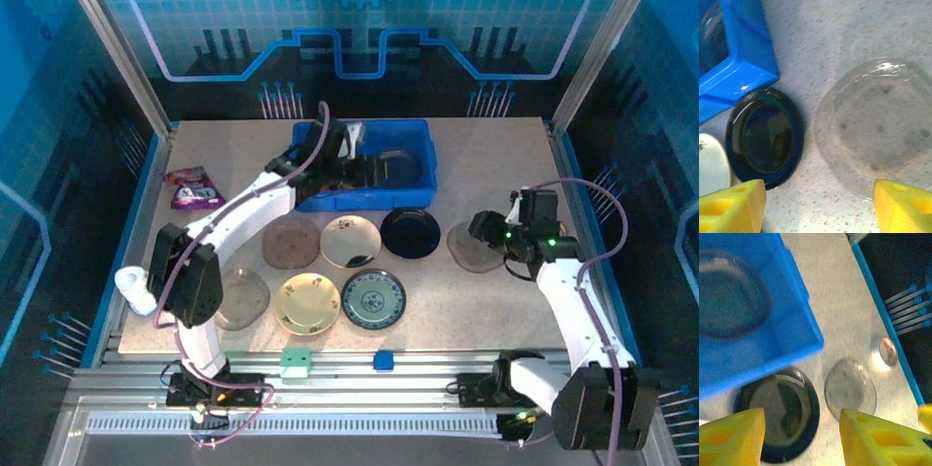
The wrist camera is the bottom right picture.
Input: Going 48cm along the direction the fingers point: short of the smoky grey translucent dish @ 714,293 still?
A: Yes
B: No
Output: B: No
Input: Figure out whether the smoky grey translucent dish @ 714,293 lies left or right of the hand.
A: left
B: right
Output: A: left
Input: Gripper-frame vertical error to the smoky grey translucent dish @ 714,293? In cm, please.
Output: 1.8cm up
